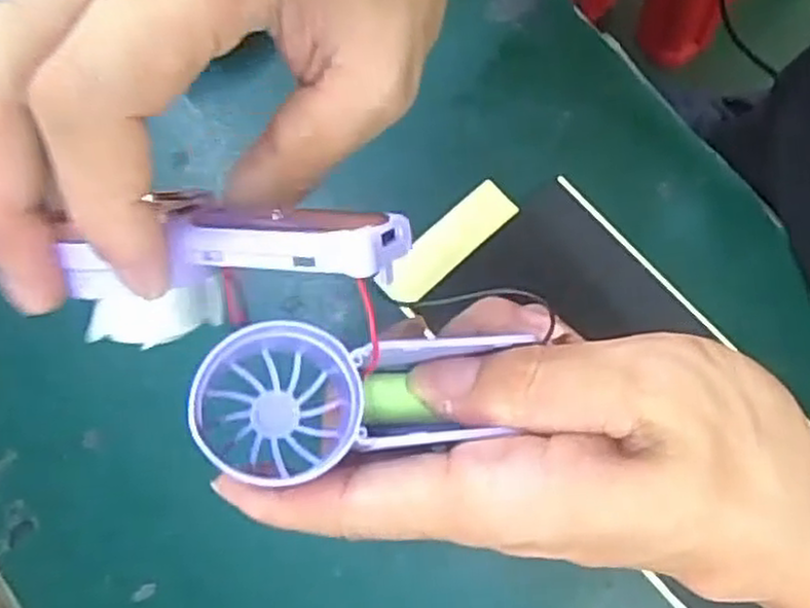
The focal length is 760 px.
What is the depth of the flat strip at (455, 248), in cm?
38.6
